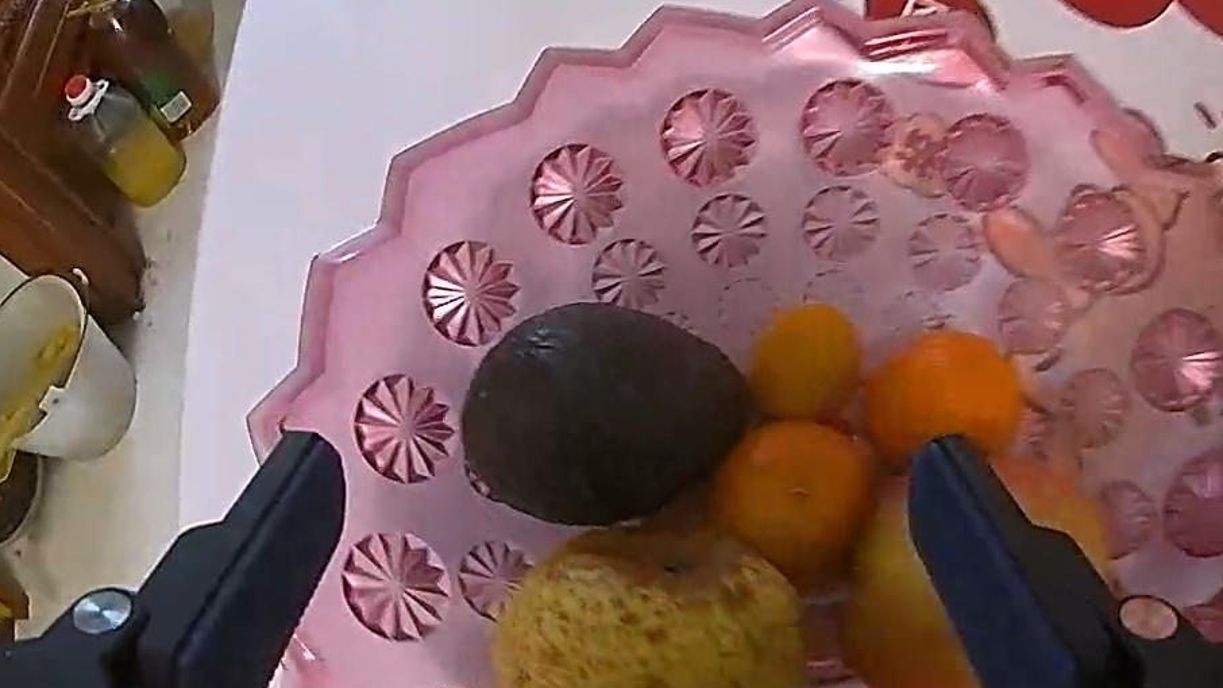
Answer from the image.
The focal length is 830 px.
Query: how wide would u say the avocado seen at (594, 409) is
Report lengths in millimetres.
Result: It measures about 63 mm.
